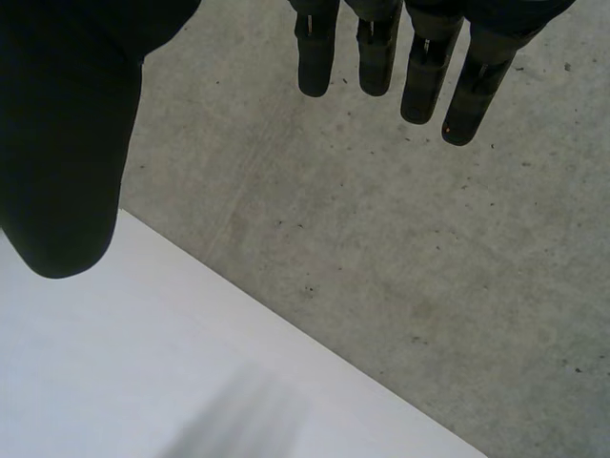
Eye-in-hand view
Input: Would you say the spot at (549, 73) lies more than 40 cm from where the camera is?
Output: yes
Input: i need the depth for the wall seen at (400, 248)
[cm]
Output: 64.3
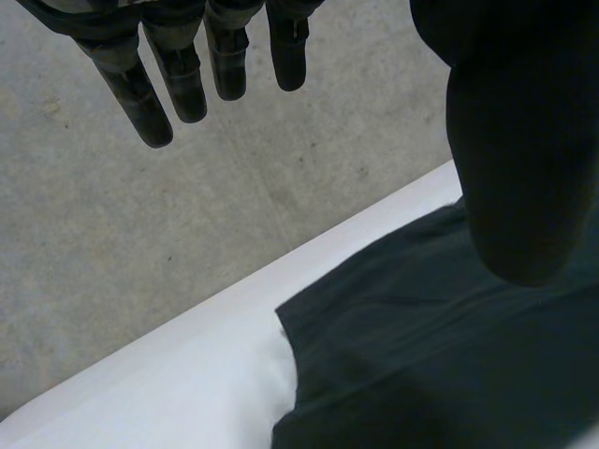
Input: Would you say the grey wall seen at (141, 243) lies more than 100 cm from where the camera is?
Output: no
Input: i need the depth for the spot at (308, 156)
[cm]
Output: 73.3
